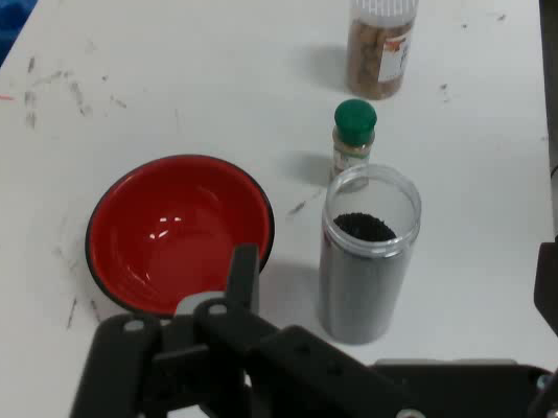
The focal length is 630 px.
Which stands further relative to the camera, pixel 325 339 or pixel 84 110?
pixel 84 110

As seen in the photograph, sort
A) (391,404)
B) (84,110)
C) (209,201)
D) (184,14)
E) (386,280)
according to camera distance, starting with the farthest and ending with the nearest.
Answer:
(184,14) > (84,110) > (209,201) > (386,280) > (391,404)

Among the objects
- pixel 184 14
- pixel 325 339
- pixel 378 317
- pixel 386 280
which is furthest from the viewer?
pixel 184 14

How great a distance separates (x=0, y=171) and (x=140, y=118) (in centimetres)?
14.6

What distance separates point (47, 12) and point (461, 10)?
1.610 feet

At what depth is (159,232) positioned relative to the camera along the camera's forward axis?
1.924 feet

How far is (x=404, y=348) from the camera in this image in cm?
53.4

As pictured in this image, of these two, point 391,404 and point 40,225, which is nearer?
point 391,404

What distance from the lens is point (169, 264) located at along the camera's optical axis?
57.7 cm

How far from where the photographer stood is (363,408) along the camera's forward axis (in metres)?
0.10

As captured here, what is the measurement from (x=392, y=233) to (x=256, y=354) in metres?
0.29

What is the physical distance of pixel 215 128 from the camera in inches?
26.03

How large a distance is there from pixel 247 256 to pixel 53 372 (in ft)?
1.38

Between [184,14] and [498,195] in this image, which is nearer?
[498,195]

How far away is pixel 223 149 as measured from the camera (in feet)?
2.12

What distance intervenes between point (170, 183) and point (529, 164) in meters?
0.35

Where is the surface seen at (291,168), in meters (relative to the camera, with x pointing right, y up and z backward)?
(0.012, 0.041, -0.632)

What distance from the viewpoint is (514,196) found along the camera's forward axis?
0.60 meters

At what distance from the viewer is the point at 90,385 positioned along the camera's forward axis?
0.11m

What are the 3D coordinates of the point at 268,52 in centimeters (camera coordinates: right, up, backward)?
(-1.2, 17.8, -71.4)

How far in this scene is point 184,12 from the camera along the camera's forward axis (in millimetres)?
753

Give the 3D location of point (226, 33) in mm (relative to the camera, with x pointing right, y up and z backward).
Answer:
(-61, 204, -731)

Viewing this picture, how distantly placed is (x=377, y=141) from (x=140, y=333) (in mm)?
543
